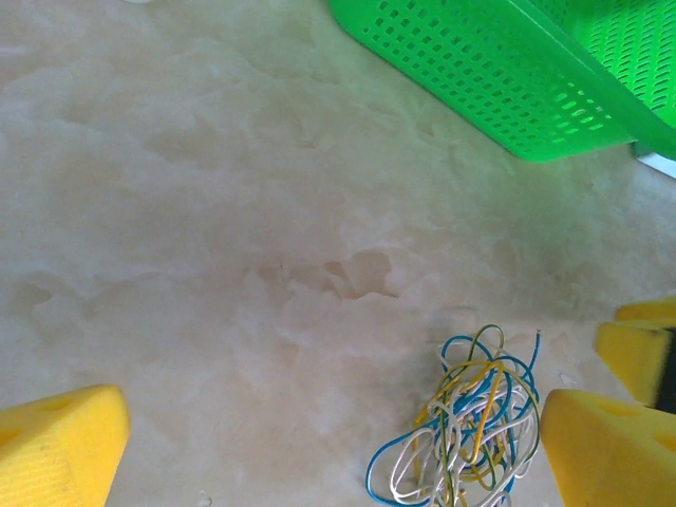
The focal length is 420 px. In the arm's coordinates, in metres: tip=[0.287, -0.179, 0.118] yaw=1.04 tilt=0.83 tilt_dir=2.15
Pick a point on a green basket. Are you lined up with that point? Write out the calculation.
Green basket: at (560, 78)
Where the gripper would land, going straight down: (231, 388)
Error right in the image ≈ 0.137 m
Error up in the image ≈ 0.152 m
Image right, in the arm's axes = (cos(yaw), sin(yaw)) = (cos(1.04), sin(1.04)) = (0.506, 0.862)
Image up, in the arm's axes = (-sin(yaw), cos(yaw)) = (-0.862, 0.506)
Move = error right * image right + error up * image up = 0.137 * (0.506, 0.862) + 0.152 * (-0.862, 0.506) = (-0.062, 0.195) m
Target = tip + move = (0.287, -0.179) + (-0.062, 0.195) = (0.225, 0.016) m
Distance to move = sqrt((-0.062)^2 + 0.195^2) = 0.205 m
Lined up (within 0.02 m)? 0.205 >= 0.02, so no
